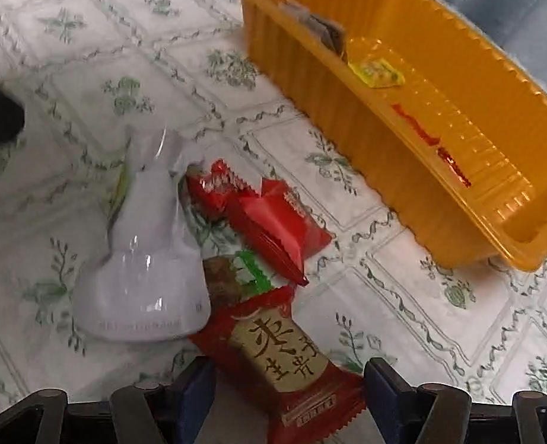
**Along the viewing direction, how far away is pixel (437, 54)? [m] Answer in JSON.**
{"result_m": 0.366}

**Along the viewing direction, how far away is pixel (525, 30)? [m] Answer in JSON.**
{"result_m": 0.592}

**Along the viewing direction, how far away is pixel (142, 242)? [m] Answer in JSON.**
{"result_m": 0.162}

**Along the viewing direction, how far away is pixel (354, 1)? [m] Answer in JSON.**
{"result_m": 0.358}

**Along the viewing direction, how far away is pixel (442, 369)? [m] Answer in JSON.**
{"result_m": 0.200}

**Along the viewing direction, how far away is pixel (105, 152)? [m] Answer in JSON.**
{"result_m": 0.218}

